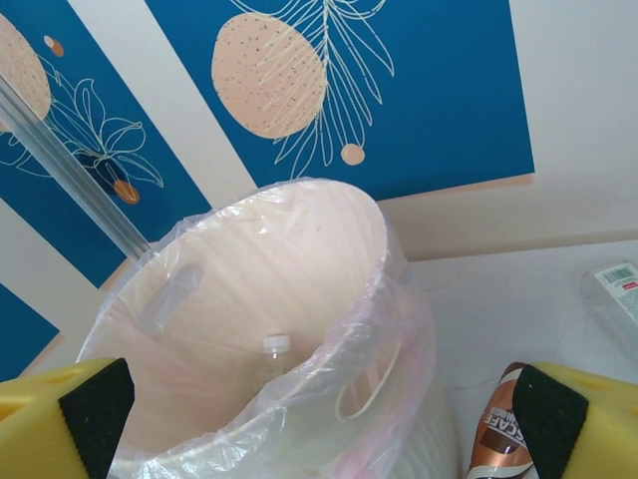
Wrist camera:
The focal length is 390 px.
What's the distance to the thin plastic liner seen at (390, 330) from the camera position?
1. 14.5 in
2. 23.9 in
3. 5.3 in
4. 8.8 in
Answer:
4
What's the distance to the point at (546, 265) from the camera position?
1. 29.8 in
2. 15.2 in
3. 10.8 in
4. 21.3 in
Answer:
4
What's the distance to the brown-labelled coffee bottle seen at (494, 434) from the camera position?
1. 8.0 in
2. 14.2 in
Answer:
2
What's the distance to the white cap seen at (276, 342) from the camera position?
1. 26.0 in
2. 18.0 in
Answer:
2
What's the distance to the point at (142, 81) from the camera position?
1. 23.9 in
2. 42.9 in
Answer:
1
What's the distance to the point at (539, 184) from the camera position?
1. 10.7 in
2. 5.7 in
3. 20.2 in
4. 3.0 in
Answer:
3
